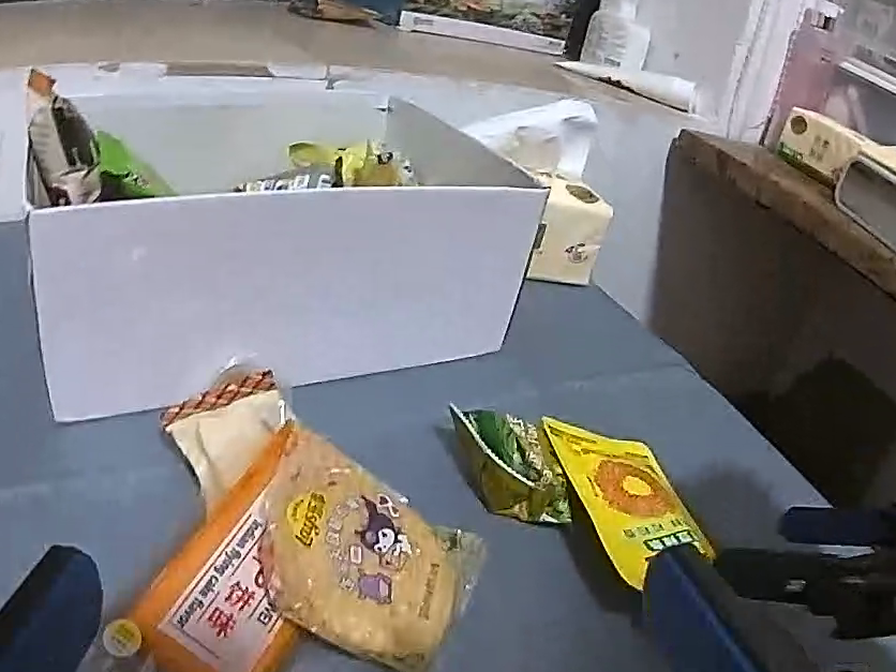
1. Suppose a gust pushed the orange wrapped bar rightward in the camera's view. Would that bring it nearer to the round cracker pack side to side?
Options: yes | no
yes
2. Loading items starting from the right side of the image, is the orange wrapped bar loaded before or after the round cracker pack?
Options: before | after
after
